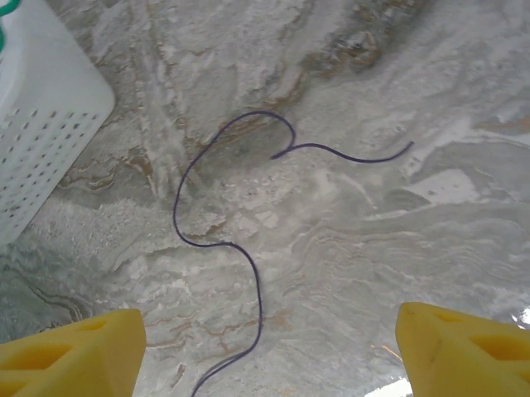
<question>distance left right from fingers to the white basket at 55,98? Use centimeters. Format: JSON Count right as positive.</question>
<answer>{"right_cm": -14}</answer>
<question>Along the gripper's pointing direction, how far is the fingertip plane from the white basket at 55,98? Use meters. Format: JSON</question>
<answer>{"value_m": 0.14}</answer>
